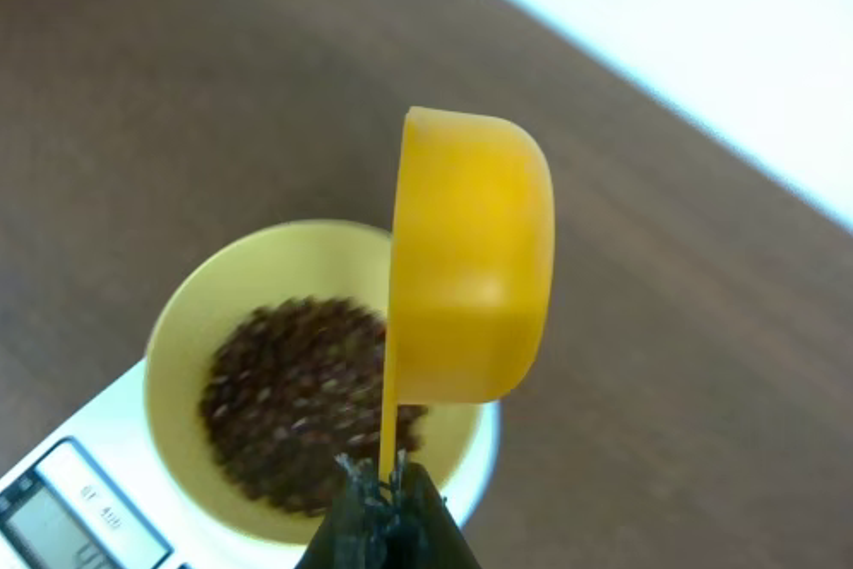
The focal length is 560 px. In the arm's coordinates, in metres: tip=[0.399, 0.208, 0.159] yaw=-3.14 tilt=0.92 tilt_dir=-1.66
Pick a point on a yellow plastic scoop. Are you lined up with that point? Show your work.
Yellow plastic scoop: at (471, 266)
Going straight down, the gripper lands at: (348, 546)
Offset right in the image ≈ 0.014 m
Offset up in the image ≈ 0.043 m
Image right, in the arm's axes = (cos(yaw), sin(yaw)) = (cos(-3.14), sin(-3.14)) = (-1.000, -0.002)
Image up, in the arm's axes = (-sin(yaw), cos(yaw)) = (0.002, -1.000)
Move = offset right · image right + offset up · image up = 0.014 · (-1.000, -0.002) + 0.043 · (0.002, -1.000) = (-0.014, -0.043) m
Target = tip + move = (0.399, 0.208) + (-0.014, -0.043) = (0.385, 0.165) m
Distance to move = √((-0.014)² + (-0.043)²) = 0.045 m
Lined up (within 0.02 m)? 0.045 ≥ 0.02, so no
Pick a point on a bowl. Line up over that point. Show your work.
Bowl: at (319, 259)
Going straight down, the gripper lands at: (348, 546)
Offset right in the image ≈ -0.021 m
Offset up in the image ≈ 0.105 m
Image right, in the arm's axes = (cos(yaw), sin(yaw)) = (cos(-3.14), sin(-3.14)) = (-1.000, -0.002)
Image up, in the arm's axes = (-sin(yaw), cos(yaw)) = (0.002, -1.000)
Move = offset right · image right + offset up · image up = -0.021 · (-1.000, -0.002) + 0.105 · (0.002, -1.000) = (0.021, -0.105) m
Target = tip + move = (0.399, 0.208) + (0.021, -0.105) = (0.420, 0.103) m
Distance to move = √(0.021² + (-0.105)²) = 0.107 m
Lined up already (within 0.02 m)? 0.107 ≥ 0.02, so no
